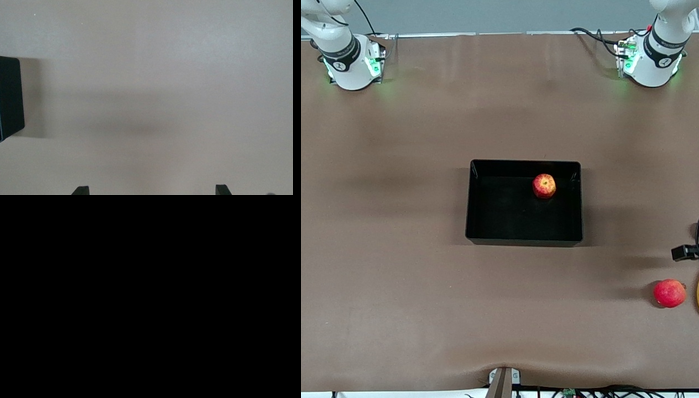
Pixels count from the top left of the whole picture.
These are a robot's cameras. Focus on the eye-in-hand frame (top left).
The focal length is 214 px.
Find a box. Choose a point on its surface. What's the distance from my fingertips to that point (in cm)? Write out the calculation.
Where the fingertips would meet: at (152, 188), depth: about 16.4 cm
Box: at (6, 99), depth: about 58.2 cm
Ahead = object depth - fingertip depth = 58.2 - 16.4 = 41.8 cm
Right of the fingertips: about -43.2 cm
Down from the fingertips: about -9.2 cm
Total distance = sqrt(ahead^2 + right^2 + down^2) = sqrt(41.8^2 + (-43.2)^2 + (-9.2)^2) = 60.8 cm
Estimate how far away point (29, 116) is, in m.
0.683
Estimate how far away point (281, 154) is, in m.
0.658
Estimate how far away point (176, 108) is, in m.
0.648
